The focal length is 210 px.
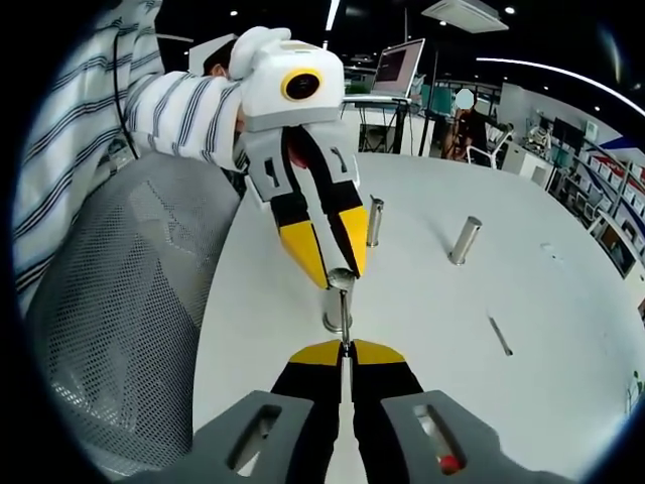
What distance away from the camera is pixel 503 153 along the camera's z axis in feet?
7.672

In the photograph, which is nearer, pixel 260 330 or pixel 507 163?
pixel 260 330

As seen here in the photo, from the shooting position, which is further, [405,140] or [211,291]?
[405,140]

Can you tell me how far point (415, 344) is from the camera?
17.0 cm

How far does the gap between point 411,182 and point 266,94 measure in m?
0.393

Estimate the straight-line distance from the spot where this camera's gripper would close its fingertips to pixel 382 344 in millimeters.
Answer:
64

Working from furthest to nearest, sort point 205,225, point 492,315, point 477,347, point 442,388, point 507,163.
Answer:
1. point 507,163
2. point 205,225
3. point 492,315
4. point 477,347
5. point 442,388

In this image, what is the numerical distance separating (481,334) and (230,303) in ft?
0.864

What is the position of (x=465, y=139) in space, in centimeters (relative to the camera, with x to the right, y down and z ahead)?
(134.6, -112.3, 172.8)

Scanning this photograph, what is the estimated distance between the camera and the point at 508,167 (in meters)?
2.287

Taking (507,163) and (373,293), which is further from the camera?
(507,163)

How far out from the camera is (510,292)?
0.208 metres

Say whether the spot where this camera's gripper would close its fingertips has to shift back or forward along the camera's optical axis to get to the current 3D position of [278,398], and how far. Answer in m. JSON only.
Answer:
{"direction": "back", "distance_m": 0.070}

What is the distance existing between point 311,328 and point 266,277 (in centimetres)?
7.9

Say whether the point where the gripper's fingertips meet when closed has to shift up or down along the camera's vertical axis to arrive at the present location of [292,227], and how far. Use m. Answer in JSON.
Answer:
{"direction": "up", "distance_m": 0.074}

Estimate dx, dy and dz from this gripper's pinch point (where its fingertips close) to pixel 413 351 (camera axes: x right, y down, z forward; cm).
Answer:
(6.5, 3.1, 4.0)

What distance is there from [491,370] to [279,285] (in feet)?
0.777

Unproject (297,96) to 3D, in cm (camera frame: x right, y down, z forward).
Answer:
(-2.6, -10.2, 11.6)

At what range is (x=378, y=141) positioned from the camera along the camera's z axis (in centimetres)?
226.5

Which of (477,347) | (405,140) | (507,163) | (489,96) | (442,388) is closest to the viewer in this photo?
(442,388)

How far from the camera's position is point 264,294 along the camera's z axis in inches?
8.19

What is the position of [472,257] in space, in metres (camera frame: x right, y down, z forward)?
(0.192, 0.015, 0.258)

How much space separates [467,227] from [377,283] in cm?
12.7

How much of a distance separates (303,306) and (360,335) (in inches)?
2.41

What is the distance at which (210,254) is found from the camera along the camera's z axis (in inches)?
10.68

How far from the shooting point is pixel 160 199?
0.207 meters

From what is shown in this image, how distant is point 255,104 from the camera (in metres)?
0.112
